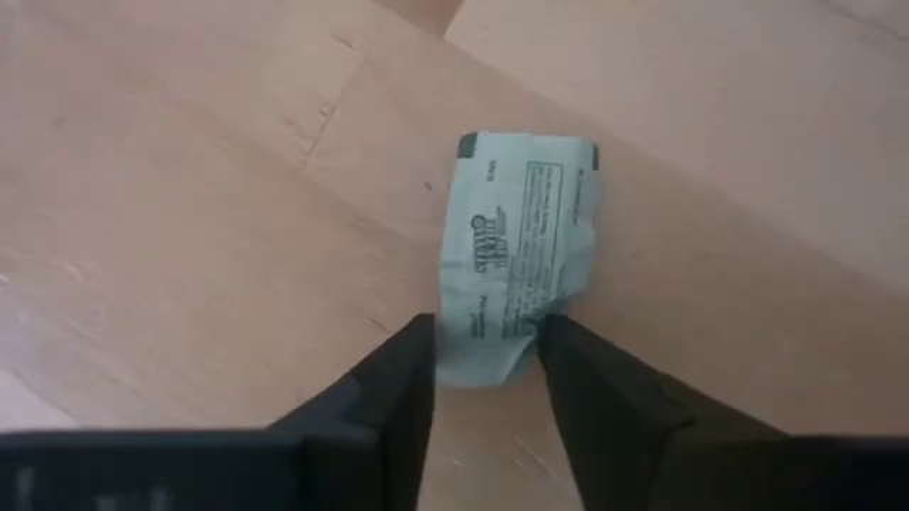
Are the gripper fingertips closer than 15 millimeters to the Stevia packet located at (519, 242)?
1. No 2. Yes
1

